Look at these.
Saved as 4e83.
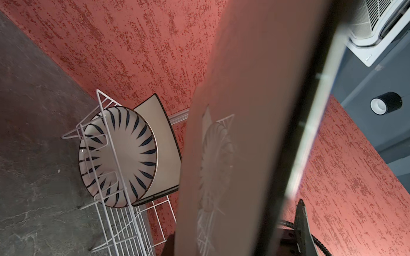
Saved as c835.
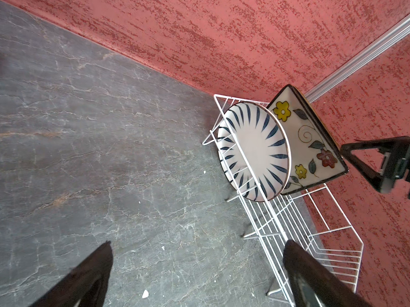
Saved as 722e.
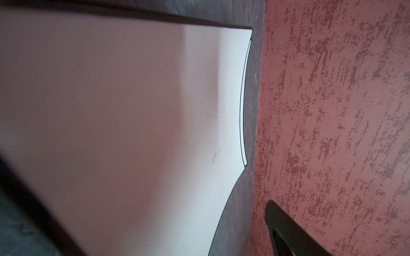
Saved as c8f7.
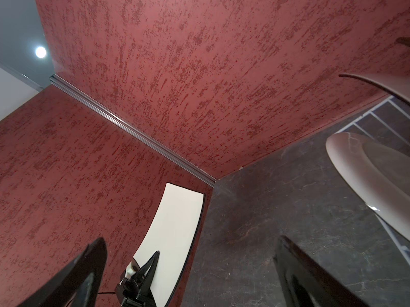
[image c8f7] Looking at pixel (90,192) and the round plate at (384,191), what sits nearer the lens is the round plate at (384,191).
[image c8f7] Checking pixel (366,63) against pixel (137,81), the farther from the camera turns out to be pixel (137,81).
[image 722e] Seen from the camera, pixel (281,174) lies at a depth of 46.2cm.
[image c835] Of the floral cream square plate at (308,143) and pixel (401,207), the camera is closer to the floral cream square plate at (308,143).
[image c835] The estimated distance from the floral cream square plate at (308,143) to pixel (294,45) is 32.4cm.
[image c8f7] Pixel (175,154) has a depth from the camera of 93.1cm.
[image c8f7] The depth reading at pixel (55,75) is 73.8cm.
